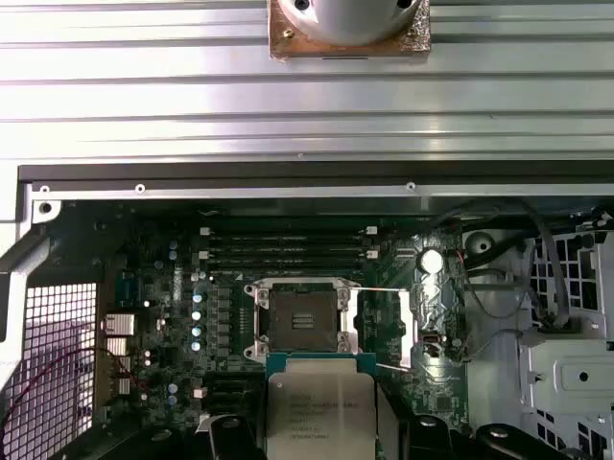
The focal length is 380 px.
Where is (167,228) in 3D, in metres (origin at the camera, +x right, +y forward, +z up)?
(-0.126, 0.340, 0.005)

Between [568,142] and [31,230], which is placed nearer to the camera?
[31,230]

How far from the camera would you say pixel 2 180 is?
196 mm

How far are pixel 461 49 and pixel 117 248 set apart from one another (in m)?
0.367

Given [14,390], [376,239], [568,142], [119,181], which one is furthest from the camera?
[568,142]

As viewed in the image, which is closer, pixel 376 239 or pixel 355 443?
pixel 355 443

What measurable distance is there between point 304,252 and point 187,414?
173mm

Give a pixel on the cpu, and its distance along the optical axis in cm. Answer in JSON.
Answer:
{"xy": [318, 406], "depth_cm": 14.2}

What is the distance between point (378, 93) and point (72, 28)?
31.1cm

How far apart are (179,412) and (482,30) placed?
461mm

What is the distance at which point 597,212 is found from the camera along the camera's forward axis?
295 millimetres

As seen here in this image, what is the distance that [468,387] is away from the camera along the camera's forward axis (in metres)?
0.340

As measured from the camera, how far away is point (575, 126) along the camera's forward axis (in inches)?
14.33

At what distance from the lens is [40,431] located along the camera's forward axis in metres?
0.239

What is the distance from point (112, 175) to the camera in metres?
0.194

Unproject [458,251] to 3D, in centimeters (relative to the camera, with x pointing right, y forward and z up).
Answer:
(13.1, 32.8, -1.5)

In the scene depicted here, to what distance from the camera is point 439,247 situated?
33.7 cm

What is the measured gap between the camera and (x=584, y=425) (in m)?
0.272
